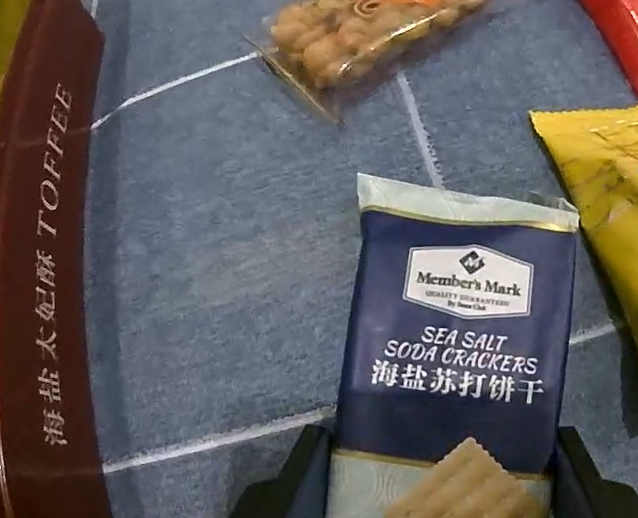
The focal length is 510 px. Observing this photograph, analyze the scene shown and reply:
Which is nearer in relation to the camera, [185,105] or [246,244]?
[246,244]

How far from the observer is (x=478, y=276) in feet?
0.373

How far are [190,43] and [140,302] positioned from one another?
3.99 inches

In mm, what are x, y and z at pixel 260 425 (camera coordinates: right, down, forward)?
(-16, 43, 129)

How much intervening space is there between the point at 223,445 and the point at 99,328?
5.6 centimetres

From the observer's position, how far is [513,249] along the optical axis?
4.50 inches

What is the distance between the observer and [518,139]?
0.461 ft

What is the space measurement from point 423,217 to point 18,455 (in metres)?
0.117

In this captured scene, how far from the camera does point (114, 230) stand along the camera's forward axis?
0.161 metres

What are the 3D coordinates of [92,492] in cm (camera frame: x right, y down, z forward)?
(-6.9, 6.4, 12.6)

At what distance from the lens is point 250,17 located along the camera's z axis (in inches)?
7.14

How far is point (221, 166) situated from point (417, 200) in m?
0.067

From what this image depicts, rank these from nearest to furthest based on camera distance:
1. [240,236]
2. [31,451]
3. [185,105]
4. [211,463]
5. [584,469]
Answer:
[584,469], [31,451], [211,463], [240,236], [185,105]

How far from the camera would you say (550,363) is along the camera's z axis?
103 mm

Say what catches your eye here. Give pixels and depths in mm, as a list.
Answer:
- navy soda cracker packet (447, 416): 104 mm
- dark red toffee tin (49, 259): 141 mm

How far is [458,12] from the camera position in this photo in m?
0.150

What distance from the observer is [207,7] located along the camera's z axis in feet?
0.622

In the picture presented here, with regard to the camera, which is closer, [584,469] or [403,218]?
[584,469]
